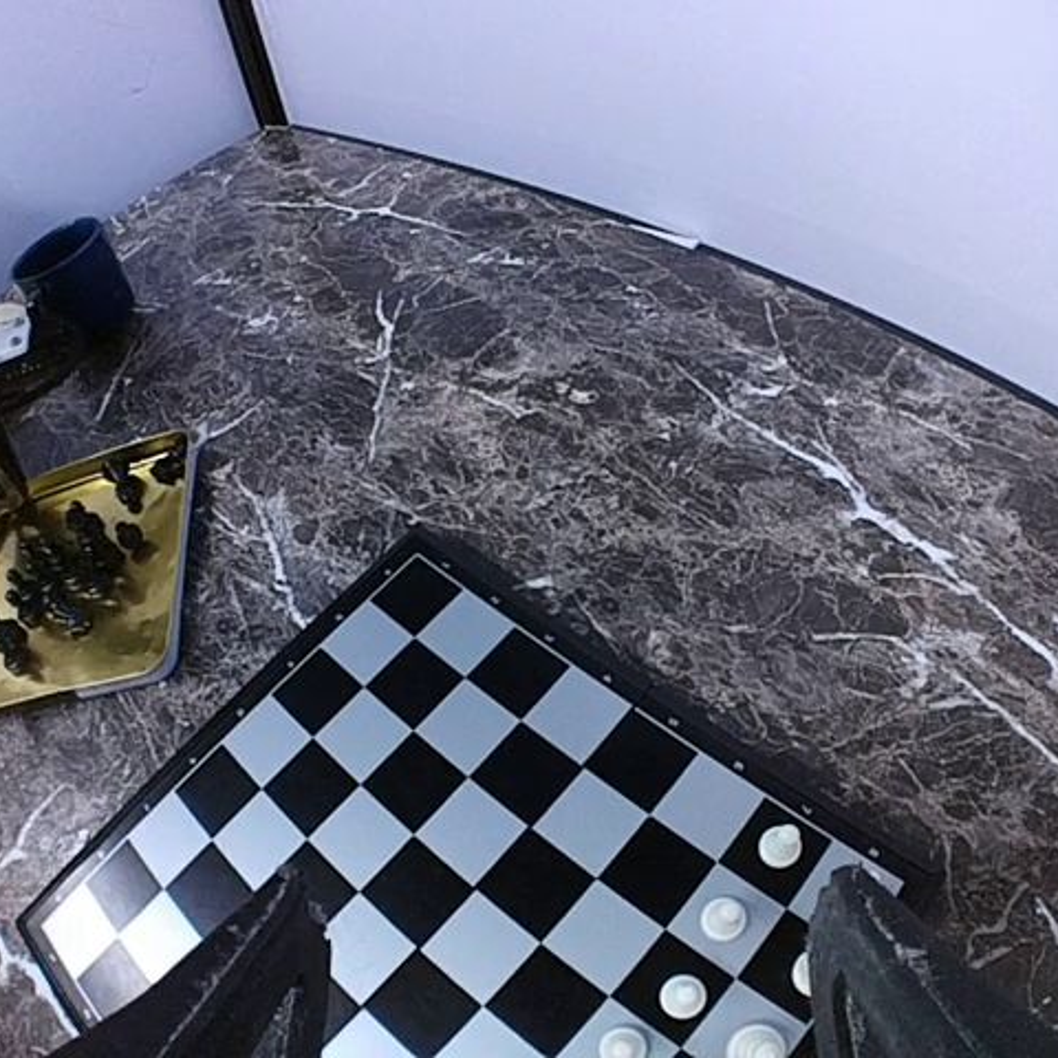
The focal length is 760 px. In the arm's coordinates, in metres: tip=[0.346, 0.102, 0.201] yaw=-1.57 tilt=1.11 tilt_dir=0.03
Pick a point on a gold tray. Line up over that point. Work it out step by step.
Gold tray: pixel (133, 644)
Going straight down, the gripper lands at: (605, 989)
Gap right in the image ≈ -0.245 m
Gap up in the image ≈ 0.155 m
Image right, in the arm's axes = (cos(yaw), sin(yaw)) = (cos(-1.57), sin(-1.57)) = (0.001, -1.000)
Image up, in the arm's axes = (-sin(yaw), cos(yaw)) = (1.000, 0.001)
Move = gap right × image right + gap up × image up = -0.245 × (0.001, -1.000) + 0.155 × (1.000, 0.001) = (0.155, 0.245) m
New position = tip + move = (0.346, 0.102) + (0.155, 0.245) = (0.501, 0.347) m
Distance to move = √(0.155² + 0.245²) = 0.290 m
Lined up before moving (within 0.02 m)? 0.290 ≥ 0.02, so no
